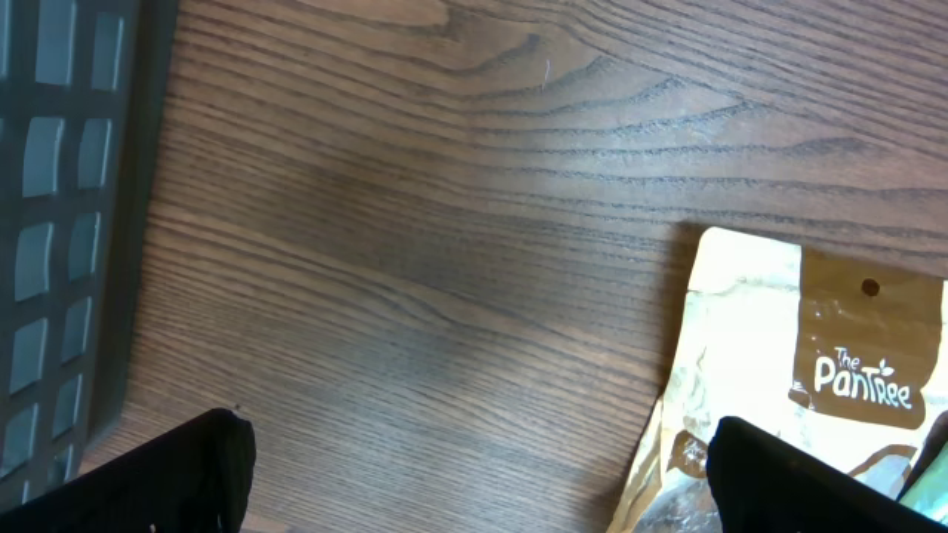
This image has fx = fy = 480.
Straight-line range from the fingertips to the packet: 16.4 cm.
